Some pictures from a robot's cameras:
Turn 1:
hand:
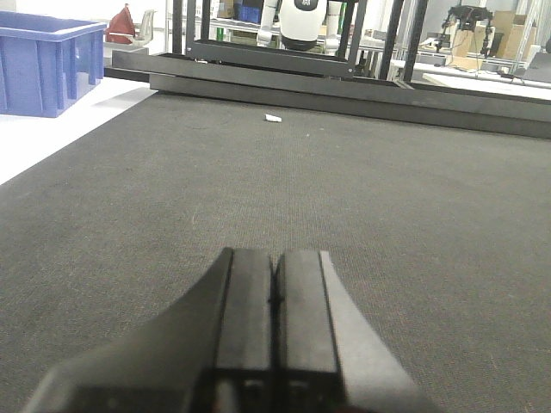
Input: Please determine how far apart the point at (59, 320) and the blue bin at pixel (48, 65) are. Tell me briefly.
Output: They're about 0.645 meters apart.
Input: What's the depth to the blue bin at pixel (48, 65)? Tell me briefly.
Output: I'd say 0.783 meters.
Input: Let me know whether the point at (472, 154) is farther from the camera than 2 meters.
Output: nope
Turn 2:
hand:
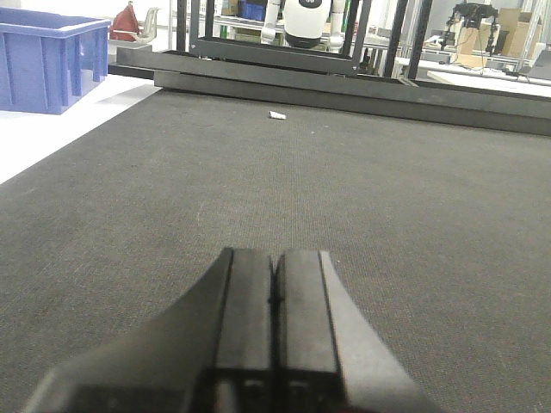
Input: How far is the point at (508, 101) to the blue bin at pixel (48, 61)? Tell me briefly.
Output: About 0.964 meters apart.
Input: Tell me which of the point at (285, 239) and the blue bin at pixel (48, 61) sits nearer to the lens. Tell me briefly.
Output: The point at (285, 239), it seems.
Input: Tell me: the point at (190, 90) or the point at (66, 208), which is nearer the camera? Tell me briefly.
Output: That's the point at (66, 208).
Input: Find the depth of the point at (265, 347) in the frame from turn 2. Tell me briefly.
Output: It's about 0.076 meters away.
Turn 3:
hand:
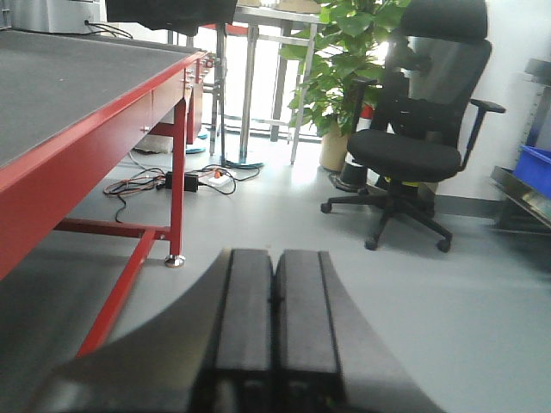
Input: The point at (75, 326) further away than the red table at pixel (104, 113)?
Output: yep
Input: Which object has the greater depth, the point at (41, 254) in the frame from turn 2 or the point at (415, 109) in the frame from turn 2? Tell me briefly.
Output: Looks like the point at (415, 109) in the frame from turn 2.
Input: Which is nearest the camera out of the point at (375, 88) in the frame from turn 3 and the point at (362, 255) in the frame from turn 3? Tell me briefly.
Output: The point at (362, 255) in the frame from turn 3 is nearer.
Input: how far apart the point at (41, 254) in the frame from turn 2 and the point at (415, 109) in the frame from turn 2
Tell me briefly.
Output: Straight line: 0.861 meters.
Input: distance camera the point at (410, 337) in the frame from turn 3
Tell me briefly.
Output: Roughly 1.422 meters from the viewpoint.
